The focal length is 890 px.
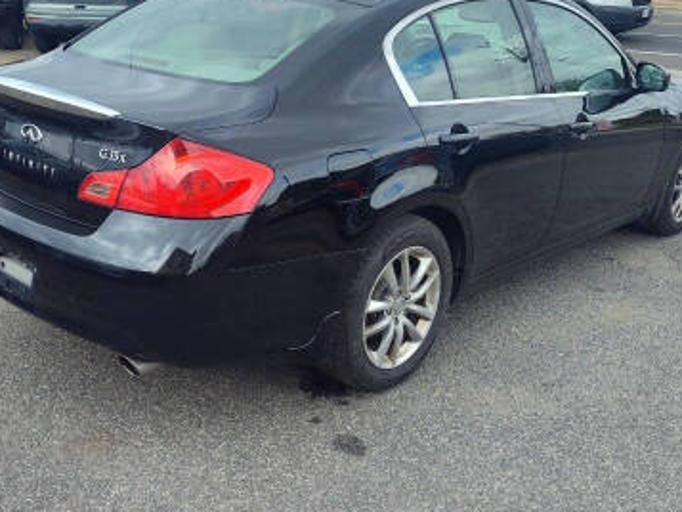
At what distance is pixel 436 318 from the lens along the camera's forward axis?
12.4 ft

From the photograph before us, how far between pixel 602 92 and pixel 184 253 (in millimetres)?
2729

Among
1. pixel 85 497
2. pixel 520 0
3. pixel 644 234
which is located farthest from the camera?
pixel 644 234

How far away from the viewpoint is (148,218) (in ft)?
9.25

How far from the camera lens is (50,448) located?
10.0 feet

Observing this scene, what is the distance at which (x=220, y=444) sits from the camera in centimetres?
317

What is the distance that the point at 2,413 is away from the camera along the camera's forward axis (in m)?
3.25

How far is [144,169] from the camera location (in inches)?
112

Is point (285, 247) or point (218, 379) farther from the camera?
point (218, 379)

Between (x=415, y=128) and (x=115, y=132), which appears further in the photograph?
(x=415, y=128)

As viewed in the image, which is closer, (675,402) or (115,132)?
(115,132)

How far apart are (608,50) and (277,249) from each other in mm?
2775

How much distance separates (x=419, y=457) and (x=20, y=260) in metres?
1.59

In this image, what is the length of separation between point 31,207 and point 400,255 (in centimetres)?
138

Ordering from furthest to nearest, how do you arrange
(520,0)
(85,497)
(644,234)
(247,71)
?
(644,234), (520,0), (247,71), (85,497)

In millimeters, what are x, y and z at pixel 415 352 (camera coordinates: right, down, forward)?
(308, 402, 3701)

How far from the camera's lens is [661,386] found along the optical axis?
384cm

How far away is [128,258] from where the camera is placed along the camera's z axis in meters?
2.82

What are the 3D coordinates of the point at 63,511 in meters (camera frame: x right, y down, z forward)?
(-0.87, 0.80, 2.74)

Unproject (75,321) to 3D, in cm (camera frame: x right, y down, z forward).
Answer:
(-92, 23, 301)

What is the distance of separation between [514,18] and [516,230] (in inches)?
39.2

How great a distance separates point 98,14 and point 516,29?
904 centimetres

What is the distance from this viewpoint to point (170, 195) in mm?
2806
